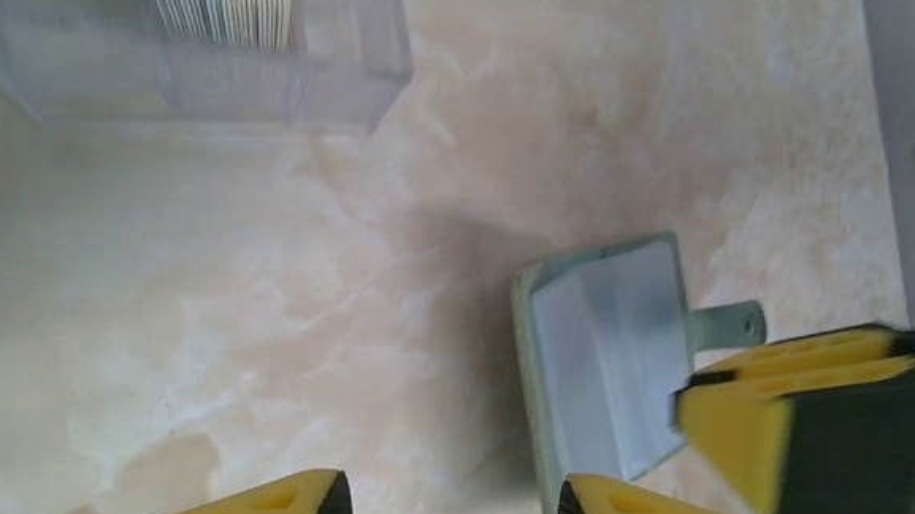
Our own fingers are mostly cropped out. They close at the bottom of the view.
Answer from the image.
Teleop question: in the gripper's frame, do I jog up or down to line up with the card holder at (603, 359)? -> down
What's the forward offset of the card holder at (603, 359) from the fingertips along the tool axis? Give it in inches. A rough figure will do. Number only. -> 6
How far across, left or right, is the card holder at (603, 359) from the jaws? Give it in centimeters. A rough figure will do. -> 6 right
